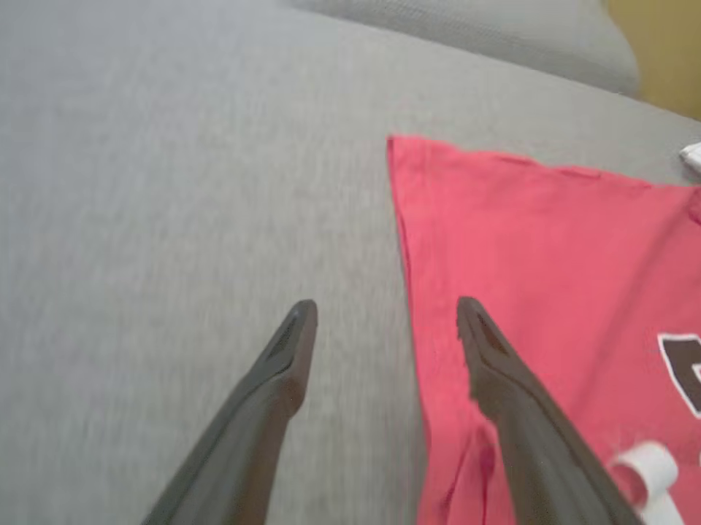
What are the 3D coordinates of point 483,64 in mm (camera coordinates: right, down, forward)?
(113, -170, 300)

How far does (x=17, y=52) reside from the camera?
8.20 inches

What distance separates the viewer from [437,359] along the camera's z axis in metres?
0.144

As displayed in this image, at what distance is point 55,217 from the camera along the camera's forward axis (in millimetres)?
153

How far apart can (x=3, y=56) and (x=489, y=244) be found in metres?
0.284

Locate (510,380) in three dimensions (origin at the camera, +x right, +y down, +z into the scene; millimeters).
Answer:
(34, 25, 72)

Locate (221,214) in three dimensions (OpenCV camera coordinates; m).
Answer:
(-0.057, -0.021, 0.165)

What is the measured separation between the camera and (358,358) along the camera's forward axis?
5.53 inches

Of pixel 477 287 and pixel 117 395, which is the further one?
pixel 477 287

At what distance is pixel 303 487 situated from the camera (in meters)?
0.117

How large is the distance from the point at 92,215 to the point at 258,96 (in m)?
0.109

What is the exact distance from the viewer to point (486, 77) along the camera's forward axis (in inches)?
11.17

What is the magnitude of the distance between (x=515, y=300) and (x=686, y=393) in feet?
0.328

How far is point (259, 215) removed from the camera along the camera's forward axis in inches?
6.57

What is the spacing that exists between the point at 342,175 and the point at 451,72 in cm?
15.8

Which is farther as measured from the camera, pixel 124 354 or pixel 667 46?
pixel 667 46

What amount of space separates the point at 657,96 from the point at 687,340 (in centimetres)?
59.7

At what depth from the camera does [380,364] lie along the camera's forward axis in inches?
5.53

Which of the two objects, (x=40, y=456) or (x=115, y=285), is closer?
(x=40, y=456)

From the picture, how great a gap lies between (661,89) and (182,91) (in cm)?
72.2

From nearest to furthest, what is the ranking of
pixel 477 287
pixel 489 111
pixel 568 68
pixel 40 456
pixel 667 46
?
1. pixel 40 456
2. pixel 477 287
3. pixel 489 111
4. pixel 568 68
5. pixel 667 46

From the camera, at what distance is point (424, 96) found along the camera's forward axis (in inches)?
9.63

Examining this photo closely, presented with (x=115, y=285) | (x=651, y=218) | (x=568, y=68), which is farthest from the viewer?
(x=568, y=68)
